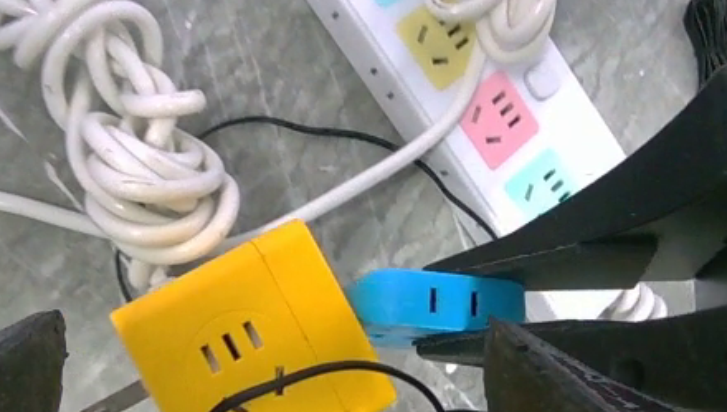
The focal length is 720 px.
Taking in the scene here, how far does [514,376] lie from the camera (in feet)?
0.418

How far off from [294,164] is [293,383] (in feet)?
0.492

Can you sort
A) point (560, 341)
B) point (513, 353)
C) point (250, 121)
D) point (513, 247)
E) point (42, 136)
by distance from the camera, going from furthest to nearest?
point (250, 121) > point (42, 136) > point (513, 247) > point (560, 341) > point (513, 353)

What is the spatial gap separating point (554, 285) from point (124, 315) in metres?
0.125

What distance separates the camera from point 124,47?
254 millimetres

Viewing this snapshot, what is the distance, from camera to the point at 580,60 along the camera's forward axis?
0.383 m

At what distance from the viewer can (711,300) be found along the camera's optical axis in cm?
19.4

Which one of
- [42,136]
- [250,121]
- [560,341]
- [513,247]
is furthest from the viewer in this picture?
[250,121]

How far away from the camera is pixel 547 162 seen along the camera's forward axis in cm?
33.2

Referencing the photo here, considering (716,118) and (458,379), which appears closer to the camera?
(716,118)

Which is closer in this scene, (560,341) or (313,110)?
(560,341)

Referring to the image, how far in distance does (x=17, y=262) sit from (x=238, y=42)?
0.131m

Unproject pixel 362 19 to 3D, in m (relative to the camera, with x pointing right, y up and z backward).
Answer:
(-0.001, 0.078, -0.303)

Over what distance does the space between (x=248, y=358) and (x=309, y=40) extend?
18.2cm

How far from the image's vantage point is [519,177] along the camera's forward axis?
1.067 feet

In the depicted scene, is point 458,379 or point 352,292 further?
point 458,379

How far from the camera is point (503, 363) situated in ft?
0.438

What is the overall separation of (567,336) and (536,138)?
0.564 ft

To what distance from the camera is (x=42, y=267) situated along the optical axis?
0.892 feet

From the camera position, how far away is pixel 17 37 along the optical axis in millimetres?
257

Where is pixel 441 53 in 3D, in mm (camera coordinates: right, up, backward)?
(33, 65, -316)

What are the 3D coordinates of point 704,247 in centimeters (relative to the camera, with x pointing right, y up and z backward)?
(8.2, -1.0, -18.0)

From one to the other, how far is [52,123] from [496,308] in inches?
7.42
